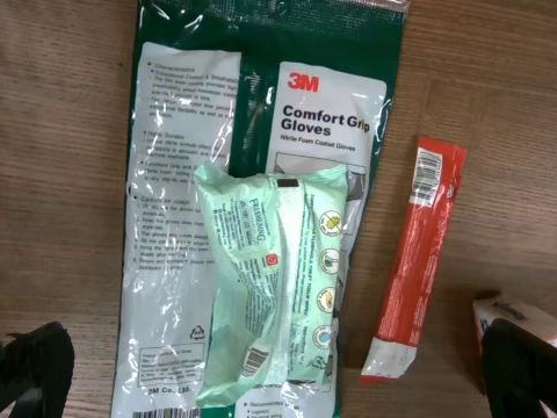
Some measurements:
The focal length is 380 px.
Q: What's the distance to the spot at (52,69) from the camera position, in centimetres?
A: 19.9 centimetres
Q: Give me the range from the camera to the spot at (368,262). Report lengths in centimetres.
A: 23.0 centimetres
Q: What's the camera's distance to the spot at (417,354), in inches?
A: 9.5 inches
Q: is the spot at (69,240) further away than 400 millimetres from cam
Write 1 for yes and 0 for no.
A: 0
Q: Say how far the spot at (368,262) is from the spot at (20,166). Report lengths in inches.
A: 8.0 inches
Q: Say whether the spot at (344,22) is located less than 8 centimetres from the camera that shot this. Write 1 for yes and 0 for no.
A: 0
